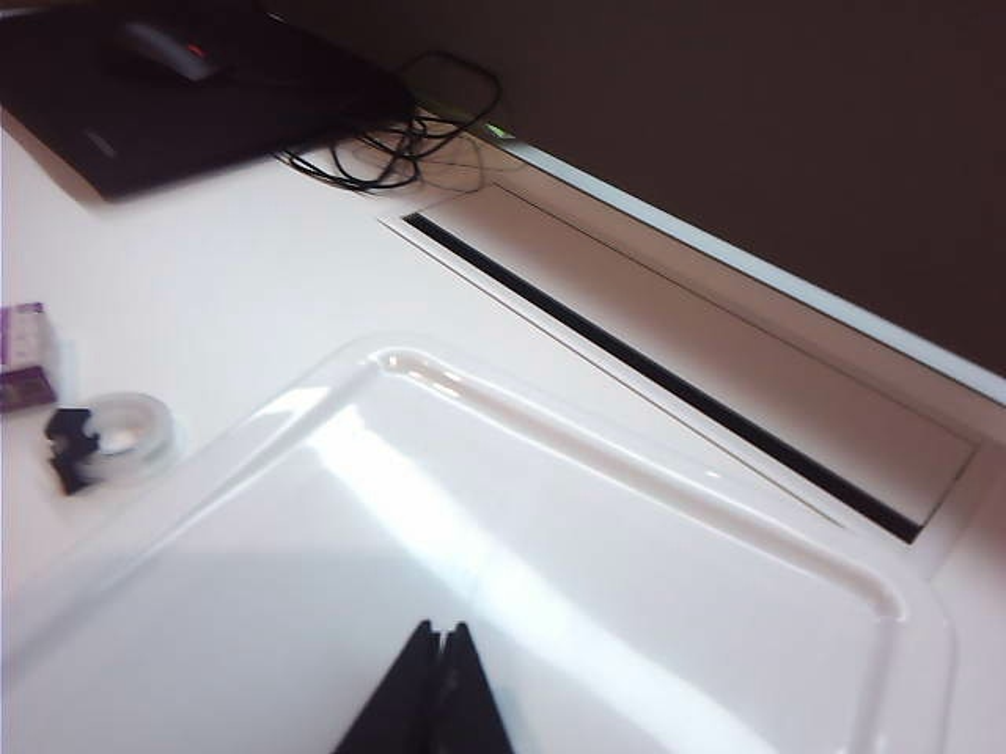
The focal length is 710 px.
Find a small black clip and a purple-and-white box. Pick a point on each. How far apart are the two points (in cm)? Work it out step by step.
Small black clip: pixel (65, 431), depth ≈ 32.2 cm
Purple-and-white box: pixel (25, 330), depth ≈ 35.2 cm
Difference across the image ≈ 6.1 cm
Depth difference = 35.2 − 32.2 = 3.0 cm
Distance = √(difference across the image² + depth difference²) = √(6.1² + 3.0²) = 6.8 cm
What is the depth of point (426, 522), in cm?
31.9
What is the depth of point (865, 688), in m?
0.28
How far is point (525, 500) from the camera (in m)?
0.33
